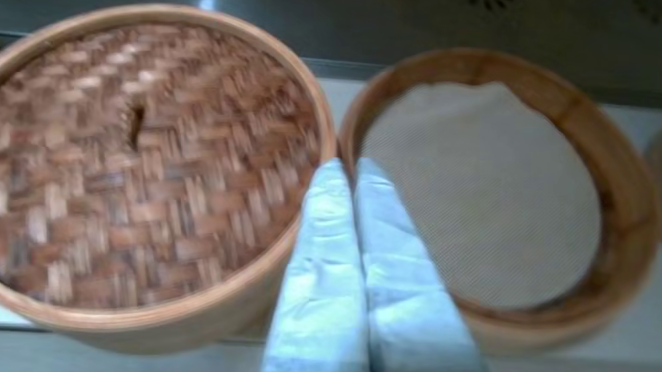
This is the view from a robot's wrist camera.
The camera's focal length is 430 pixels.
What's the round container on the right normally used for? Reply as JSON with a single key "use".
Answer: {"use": "steaming food"}
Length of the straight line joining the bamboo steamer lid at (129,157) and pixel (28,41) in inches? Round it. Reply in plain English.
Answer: I get 6 in.
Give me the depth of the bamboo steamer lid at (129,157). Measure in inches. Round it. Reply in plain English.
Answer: It's 11 in away.
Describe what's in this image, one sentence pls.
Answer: Two light blue gripper fingers point between a round steamer with a woven lid on the left and an open one with a pale liner on the right.
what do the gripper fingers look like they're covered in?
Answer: Light blue tape or wrap
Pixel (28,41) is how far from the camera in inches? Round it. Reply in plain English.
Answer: Looks like 13 in.
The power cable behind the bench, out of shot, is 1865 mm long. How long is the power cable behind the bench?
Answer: The power cable is 1865 mm long.
